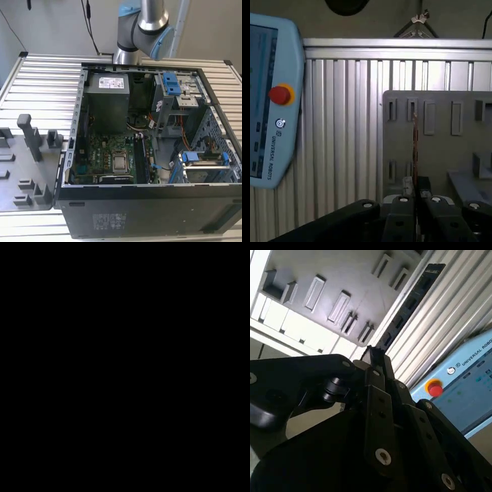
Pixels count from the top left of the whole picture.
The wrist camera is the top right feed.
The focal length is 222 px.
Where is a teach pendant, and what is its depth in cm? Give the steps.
Location: (250, 98)
Opposite edges: (260, 14), (260, 187)
Span in pixels = 187 - 14 = 173 px
Physical span ≈ 29.2 cm
Depth = focal length × physical span / span in pixels = 222 × 29.2 / 173 = 37.5 cm
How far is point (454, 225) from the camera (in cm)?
9.1
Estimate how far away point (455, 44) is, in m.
0.377
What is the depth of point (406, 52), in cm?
38.3
